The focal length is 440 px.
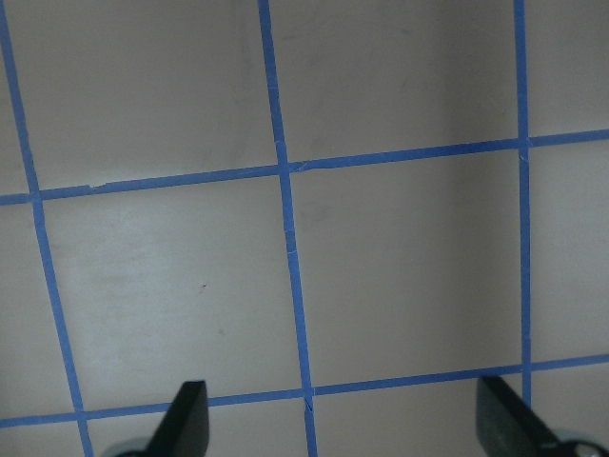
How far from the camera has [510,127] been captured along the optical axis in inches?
17.11

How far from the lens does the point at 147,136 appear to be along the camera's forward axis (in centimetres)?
42.6

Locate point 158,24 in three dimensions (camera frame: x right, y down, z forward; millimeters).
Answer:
(-137, -192, 411)

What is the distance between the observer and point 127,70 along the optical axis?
1.367 ft

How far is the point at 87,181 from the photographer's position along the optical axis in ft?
1.413

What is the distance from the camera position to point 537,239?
1.484 feet

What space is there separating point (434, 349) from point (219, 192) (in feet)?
0.908

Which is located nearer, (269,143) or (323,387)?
(269,143)

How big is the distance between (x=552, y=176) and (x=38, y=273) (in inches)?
20.68

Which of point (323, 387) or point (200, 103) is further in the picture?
point (323, 387)

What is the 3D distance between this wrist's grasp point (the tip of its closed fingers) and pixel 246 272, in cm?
29.8

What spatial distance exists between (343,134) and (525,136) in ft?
0.595

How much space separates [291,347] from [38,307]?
26.1 cm

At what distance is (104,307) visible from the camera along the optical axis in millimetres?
450

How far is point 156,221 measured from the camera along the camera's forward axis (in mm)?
438

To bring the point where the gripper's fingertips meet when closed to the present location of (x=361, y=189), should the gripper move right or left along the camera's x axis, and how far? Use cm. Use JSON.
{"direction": "right", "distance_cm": 4.3}

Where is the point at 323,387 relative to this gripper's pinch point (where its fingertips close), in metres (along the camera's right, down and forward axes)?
(0.006, 0.110, 0.310)

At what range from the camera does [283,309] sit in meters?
0.456

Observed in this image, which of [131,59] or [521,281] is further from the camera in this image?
[521,281]

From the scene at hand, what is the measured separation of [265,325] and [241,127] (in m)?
0.201

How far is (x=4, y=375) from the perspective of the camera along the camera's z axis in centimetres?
45.7

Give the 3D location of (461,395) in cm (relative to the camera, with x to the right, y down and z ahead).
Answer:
(16.8, 17.8, 47.5)

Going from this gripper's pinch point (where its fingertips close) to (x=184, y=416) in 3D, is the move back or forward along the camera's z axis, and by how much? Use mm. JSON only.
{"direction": "back", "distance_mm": 39}

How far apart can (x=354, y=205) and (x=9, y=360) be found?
1.278 ft

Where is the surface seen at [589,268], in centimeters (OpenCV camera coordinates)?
(29.6, 4.1, 45.8)
